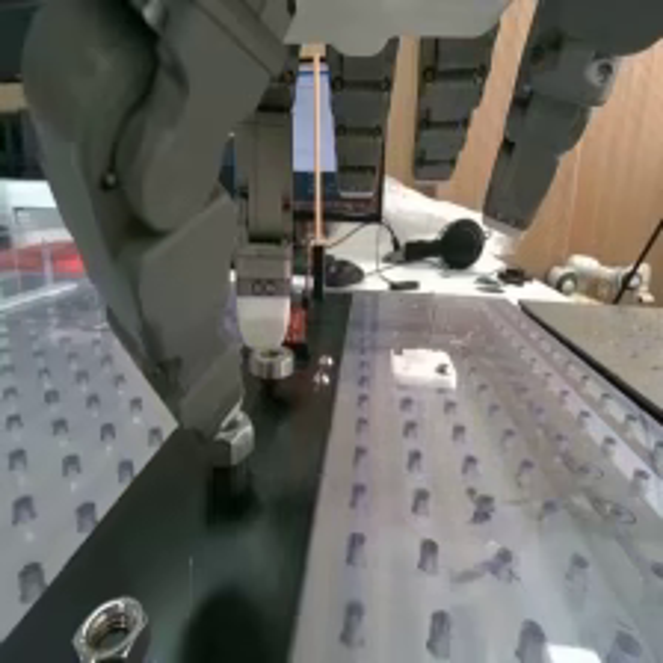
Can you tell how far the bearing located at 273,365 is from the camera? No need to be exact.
21 centimeters
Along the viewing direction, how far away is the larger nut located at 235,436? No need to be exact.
14 centimeters
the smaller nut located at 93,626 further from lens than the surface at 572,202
Nope
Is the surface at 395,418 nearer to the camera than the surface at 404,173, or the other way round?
The surface at 395,418
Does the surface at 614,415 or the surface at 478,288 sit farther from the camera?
The surface at 478,288
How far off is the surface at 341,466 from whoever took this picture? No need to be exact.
17 centimeters
